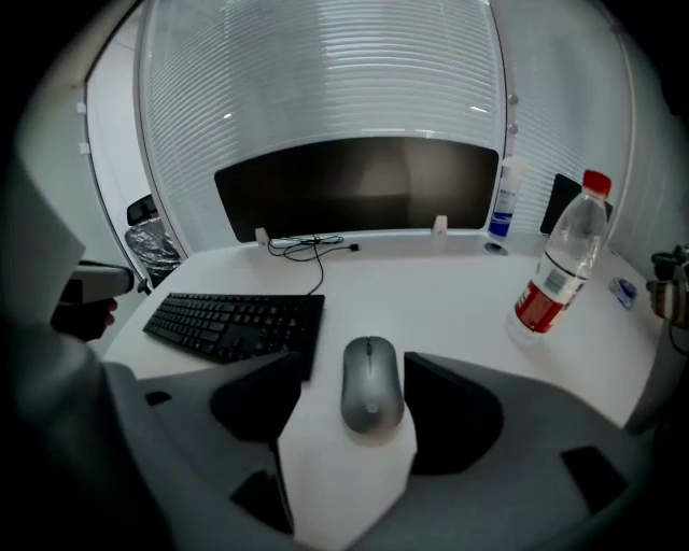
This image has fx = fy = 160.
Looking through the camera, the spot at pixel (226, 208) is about 41 centimeters away.
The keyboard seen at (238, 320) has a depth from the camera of 22 centimeters.
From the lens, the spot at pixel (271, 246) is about 47 centimeters away.
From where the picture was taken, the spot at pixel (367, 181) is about 37 centimeters away.
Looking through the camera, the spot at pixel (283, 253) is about 42 centimeters away.
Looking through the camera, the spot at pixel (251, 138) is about 33 centimeters away.
